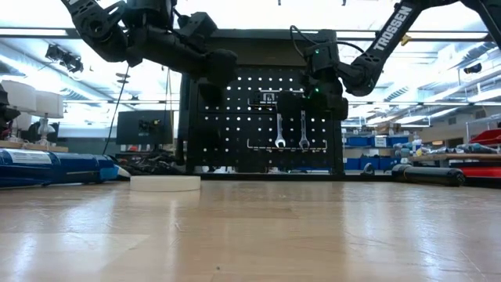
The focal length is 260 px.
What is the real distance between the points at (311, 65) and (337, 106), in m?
0.145
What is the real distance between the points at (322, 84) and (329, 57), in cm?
6.6
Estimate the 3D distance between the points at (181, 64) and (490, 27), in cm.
53.5
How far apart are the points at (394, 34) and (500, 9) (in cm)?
15.0
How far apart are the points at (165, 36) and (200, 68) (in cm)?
8.2
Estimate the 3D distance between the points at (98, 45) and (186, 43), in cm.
13.6
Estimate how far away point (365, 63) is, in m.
0.507
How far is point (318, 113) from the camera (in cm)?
64.7
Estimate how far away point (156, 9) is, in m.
0.408
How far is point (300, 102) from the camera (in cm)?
66.0
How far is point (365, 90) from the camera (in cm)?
52.6
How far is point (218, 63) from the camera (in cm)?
43.5
